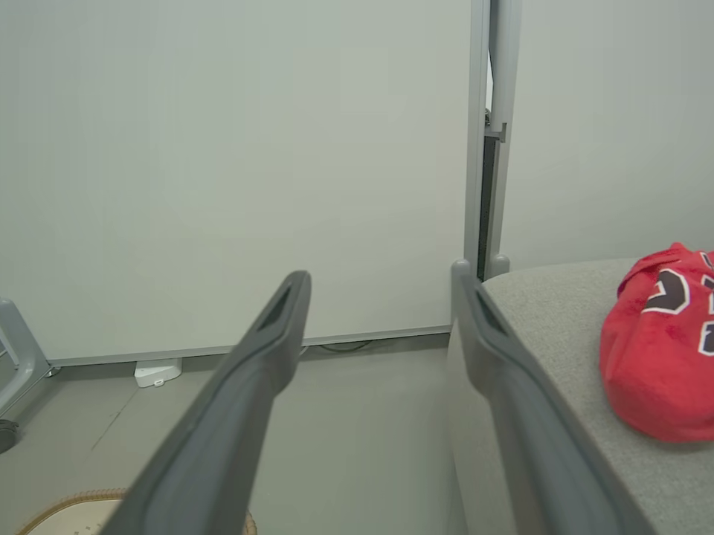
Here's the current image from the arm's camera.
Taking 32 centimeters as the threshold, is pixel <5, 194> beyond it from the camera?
yes

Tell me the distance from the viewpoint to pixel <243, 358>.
7.7 centimeters from the camera.

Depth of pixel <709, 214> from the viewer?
It's about 67.9 centimeters away.

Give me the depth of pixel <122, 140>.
It's roughly 62.9 centimeters from the lens.

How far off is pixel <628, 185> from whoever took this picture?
Approximately 65.5 centimeters.

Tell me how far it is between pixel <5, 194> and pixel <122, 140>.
Just about 25.4 centimeters.

